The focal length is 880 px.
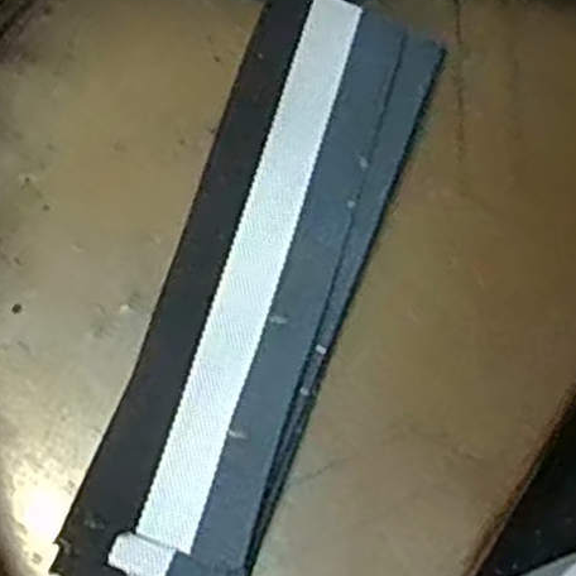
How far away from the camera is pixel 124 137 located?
446 mm

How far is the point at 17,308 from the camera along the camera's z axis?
41.8cm

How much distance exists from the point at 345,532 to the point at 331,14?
0.828 ft

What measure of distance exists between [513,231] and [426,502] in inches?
5.52

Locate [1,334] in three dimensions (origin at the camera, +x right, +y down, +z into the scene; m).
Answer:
(-0.135, 0.022, 0.414)

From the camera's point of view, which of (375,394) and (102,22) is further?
(102,22)

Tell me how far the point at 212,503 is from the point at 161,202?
0.487ft

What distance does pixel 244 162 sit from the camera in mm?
431

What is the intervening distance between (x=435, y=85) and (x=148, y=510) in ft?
0.833

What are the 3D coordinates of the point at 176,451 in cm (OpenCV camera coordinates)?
(-4.9, 7.2, 38.9)

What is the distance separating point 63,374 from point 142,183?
10.2cm

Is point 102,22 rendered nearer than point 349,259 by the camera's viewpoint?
No

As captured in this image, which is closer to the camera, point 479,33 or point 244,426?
point 244,426

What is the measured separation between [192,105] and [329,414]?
17.3 cm

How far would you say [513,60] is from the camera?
46.0 cm

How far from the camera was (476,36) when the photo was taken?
46.2 centimetres

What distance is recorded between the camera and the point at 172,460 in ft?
1.273

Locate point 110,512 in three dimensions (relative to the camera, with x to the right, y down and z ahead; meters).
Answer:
(-0.077, 0.097, 0.380)

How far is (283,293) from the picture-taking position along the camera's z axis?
412 mm

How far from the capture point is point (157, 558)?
1.244 feet

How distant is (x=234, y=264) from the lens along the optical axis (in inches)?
16.41
